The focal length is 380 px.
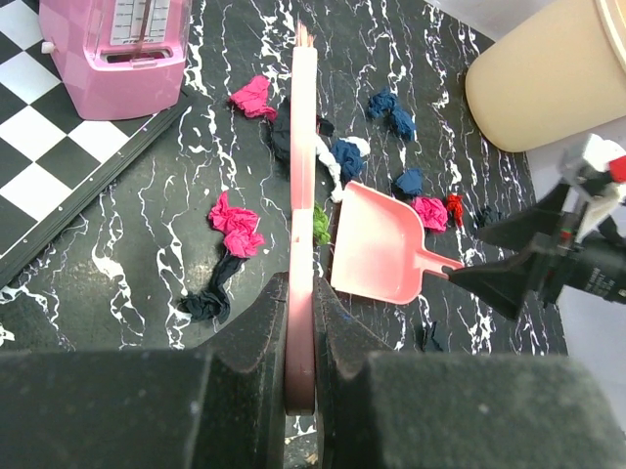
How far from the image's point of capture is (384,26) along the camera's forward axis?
0.639 meters

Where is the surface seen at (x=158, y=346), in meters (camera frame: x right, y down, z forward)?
(-0.134, 0.099, 0.347)

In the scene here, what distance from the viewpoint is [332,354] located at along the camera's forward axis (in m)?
0.074

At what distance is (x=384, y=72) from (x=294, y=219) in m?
0.544

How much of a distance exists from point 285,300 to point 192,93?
1.158ft

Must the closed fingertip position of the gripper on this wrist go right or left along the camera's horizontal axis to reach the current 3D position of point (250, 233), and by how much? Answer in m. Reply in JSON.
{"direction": "left", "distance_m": 0.055}

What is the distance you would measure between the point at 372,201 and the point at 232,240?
22.0 cm

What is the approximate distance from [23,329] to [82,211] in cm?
10.6

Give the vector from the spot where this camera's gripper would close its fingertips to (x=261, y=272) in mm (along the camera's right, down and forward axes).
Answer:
(-46, 19, 269)

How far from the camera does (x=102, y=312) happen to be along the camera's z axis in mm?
329

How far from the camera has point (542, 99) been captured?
625 mm

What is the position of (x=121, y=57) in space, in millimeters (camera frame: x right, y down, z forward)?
(-147, -144, 303)

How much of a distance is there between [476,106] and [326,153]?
0.394 metres

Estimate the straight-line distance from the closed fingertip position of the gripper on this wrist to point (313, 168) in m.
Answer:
0.046

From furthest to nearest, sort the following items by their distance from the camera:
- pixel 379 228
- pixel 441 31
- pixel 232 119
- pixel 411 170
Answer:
pixel 441 31, pixel 411 170, pixel 379 228, pixel 232 119

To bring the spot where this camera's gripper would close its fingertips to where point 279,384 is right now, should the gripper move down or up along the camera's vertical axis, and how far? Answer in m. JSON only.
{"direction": "down", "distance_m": 0.020}

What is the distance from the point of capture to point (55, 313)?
0.311 m

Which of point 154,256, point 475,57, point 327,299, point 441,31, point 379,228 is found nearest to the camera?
point 327,299

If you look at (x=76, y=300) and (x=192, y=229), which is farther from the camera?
(x=192, y=229)

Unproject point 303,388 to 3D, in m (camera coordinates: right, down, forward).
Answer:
(-0.001, 0.042, 0.108)

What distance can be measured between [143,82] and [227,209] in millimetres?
140

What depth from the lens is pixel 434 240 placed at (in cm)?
58.4

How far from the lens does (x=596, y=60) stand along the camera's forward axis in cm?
54.9

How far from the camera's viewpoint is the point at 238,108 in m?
0.448

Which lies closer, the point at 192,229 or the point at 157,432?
the point at 157,432

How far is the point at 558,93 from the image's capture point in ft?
1.985

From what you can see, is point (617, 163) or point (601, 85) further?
point (601, 85)
